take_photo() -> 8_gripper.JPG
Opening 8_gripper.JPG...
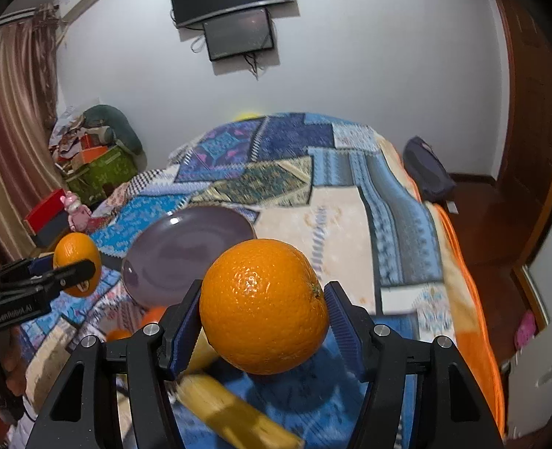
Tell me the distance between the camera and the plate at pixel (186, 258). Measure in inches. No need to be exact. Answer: 12 in
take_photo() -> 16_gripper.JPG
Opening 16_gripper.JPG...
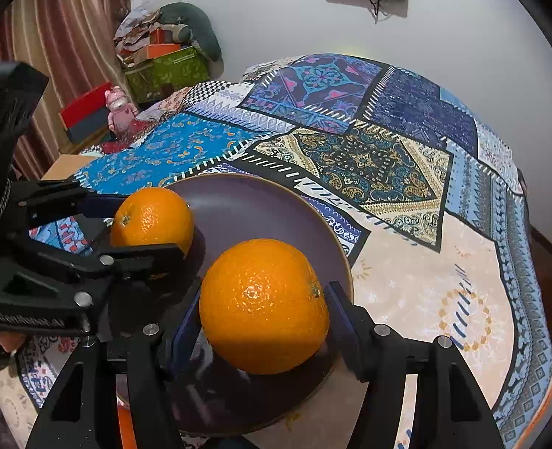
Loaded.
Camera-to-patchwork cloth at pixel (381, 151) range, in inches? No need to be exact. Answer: 11 in
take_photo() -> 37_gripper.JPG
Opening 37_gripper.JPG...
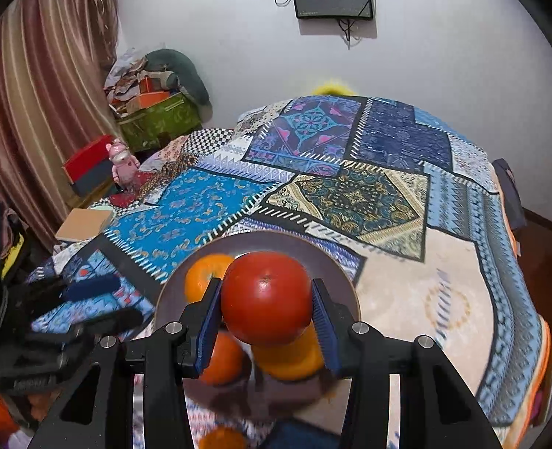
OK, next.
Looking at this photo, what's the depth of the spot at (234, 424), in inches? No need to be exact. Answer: 5 in
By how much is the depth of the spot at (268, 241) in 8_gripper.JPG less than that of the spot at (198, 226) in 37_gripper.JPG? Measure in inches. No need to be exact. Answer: 8 in
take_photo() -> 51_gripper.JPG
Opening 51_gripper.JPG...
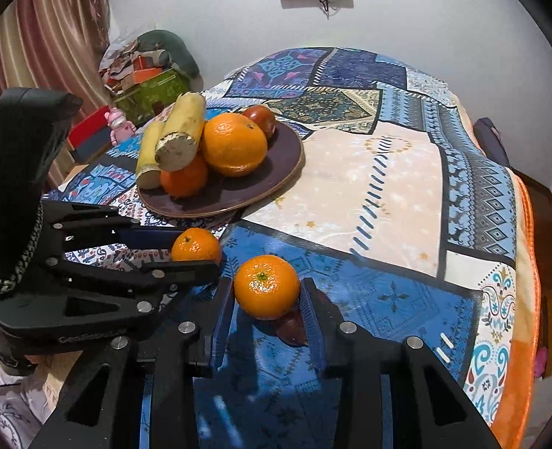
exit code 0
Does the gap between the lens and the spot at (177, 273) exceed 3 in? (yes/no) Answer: yes
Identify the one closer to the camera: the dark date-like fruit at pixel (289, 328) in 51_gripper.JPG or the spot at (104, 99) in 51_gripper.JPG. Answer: the dark date-like fruit at pixel (289, 328) in 51_gripper.JPG
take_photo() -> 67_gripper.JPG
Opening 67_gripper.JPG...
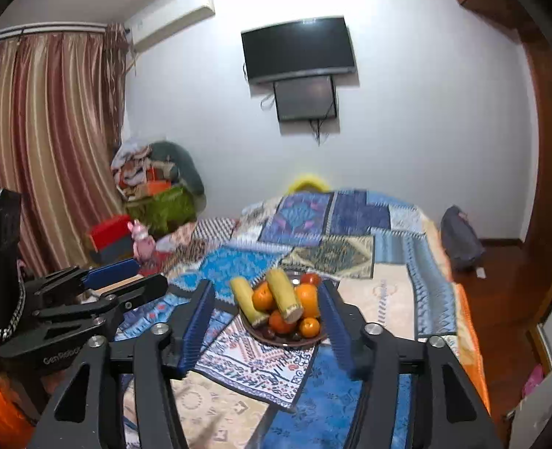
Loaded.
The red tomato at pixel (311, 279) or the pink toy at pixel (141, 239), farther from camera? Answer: the pink toy
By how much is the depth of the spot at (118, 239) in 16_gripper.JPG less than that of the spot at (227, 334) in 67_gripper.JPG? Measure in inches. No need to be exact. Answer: 10 in
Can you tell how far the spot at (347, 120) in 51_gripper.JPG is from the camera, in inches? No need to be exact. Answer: 13 in
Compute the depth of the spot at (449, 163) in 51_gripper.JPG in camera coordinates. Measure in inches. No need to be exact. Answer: 7 in
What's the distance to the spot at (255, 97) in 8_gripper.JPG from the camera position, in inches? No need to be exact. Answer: 50 in
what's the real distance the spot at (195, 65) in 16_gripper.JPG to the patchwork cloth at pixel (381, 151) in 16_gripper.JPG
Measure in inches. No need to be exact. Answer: 58 in
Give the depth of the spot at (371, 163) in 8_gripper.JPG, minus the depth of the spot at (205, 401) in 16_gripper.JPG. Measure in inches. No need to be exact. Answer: 15 in
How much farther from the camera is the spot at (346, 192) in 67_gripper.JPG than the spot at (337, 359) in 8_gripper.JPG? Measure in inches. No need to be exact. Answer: 27 in
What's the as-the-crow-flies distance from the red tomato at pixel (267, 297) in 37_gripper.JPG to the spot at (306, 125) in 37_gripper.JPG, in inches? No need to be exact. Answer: 18 in
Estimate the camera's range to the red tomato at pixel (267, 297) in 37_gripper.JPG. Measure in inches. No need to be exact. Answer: 3 in
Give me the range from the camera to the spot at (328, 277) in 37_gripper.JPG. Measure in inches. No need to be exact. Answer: 9 in
